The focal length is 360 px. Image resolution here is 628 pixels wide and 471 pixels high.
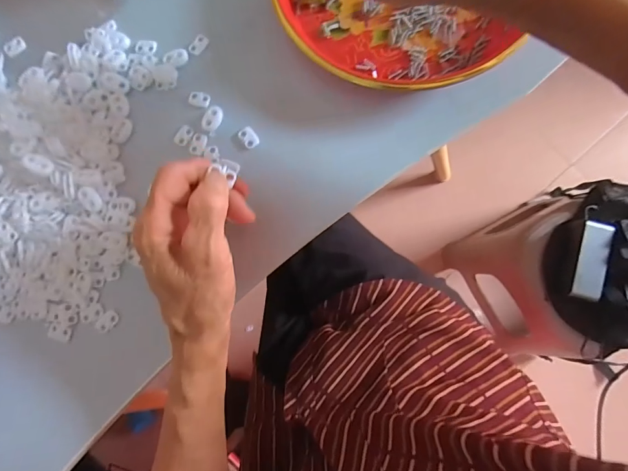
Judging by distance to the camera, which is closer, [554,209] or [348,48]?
[348,48]

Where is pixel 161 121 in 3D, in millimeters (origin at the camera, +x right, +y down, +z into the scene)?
(-131, -98, 311)

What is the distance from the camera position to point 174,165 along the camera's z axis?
221 mm

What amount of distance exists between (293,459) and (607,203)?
655mm

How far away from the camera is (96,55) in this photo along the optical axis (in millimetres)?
314

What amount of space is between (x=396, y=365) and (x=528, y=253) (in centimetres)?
44.9

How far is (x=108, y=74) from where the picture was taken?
31.0 cm

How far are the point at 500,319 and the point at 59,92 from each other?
0.899 metres

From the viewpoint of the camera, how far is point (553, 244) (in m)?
0.646

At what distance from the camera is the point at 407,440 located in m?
0.255

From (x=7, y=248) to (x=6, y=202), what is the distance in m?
0.038

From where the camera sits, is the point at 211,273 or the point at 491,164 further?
the point at 491,164

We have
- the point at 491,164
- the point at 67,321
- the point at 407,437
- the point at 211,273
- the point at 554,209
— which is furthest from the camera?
the point at 491,164

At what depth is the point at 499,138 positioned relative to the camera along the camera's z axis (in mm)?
966

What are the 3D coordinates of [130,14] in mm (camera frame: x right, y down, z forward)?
(-164, -198, 326)

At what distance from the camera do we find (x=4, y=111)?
0.965ft

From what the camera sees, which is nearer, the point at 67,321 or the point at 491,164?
the point at 67,321

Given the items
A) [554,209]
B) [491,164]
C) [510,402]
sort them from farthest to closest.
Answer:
[491,164]
[554,209]
[510,402]

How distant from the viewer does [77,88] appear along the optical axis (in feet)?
1.015

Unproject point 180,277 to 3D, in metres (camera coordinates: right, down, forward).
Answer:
(-0.078, 0.024, 0.212)

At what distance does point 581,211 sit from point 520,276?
15.1 centimetres

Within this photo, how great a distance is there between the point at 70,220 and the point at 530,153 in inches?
41.36

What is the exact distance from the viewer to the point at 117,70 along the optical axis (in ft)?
1.026
